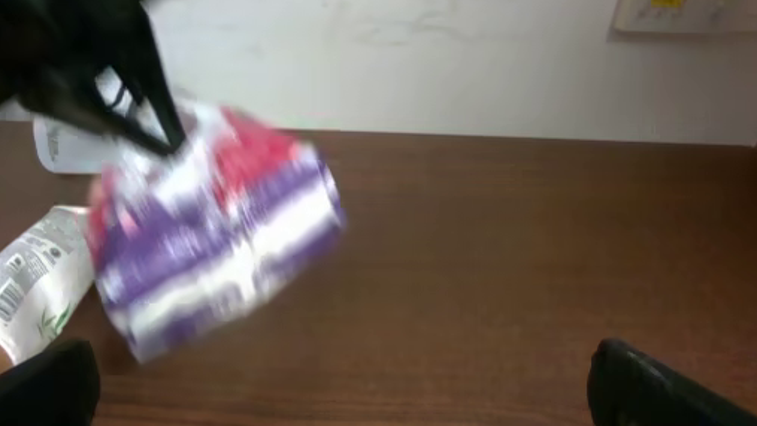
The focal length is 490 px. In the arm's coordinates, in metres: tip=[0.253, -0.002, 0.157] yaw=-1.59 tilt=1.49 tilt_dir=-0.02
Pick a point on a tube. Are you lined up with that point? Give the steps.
Tube: at (5, 301)
Spot straight below the gripper: below the picture
Offset right in the picture ≈ -0.181 m
Offset up in the picture ≈ 0.135 m
Picture right, in the arm's axes = (cos(yaw), sin(yaw)) = (cos(-1.59), sin(-1.59)) = (-0.019, -1.000)
Picture up, in the arm's axes = (-sin(yaw), cos(yaw)) = (1.000, -0.019)
Move = offset right × picture right + offset up × picture up = -0.181 × (-0.019, -1.000) + 0.135 × (1.000, -0.019) = (0.138, 0.178) m
New position = tip + move = (0.253, -0.002) + (0.138, 0.178) = (0.391, 0.176) m
Length of the move = √(0.138² + 0.178²) = 0.225 m
Lined up (within 0.02 m)? 0.225 ≥ 0.02, so no
